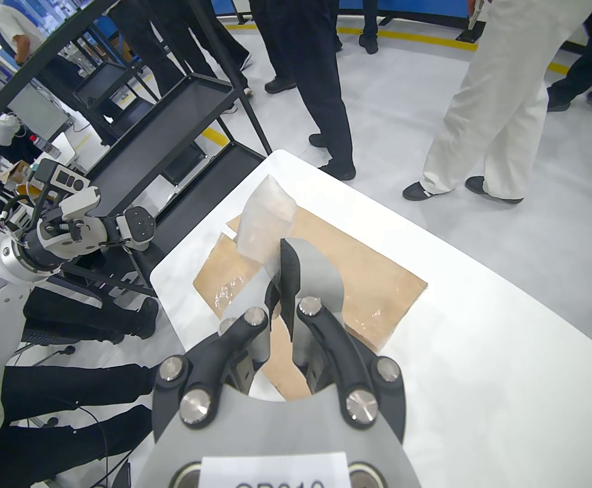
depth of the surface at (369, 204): 536 millimetres.
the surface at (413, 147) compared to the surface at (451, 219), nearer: The surface at (451, 219).
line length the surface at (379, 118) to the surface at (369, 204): 1234 millimetres.
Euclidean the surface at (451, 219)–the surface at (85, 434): 1670 millimetres.
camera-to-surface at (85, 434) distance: 660 millimetres.
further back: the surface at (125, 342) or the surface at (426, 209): The surface at (125, 342).
